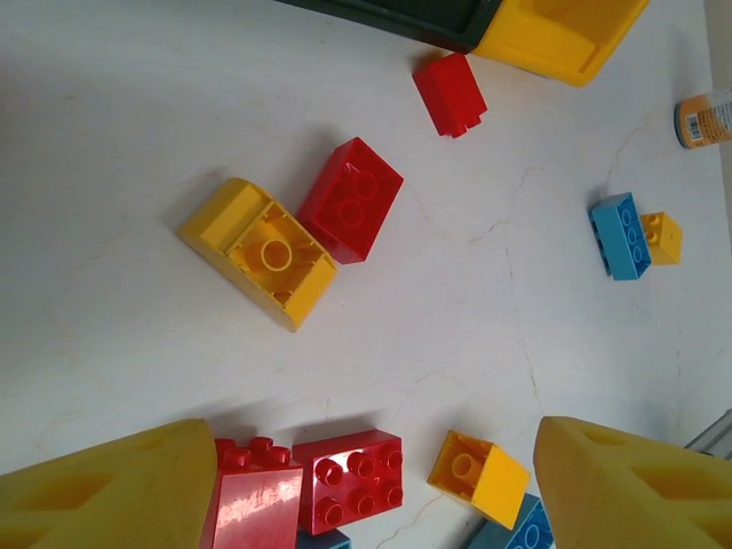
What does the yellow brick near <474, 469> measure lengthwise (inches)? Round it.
2 in

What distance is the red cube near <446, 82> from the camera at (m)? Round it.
0.25 m

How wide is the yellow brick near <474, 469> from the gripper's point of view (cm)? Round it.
3 cm

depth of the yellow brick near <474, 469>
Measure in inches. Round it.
9 in

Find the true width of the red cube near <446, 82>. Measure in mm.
34 mm

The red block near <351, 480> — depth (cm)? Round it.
19 cm

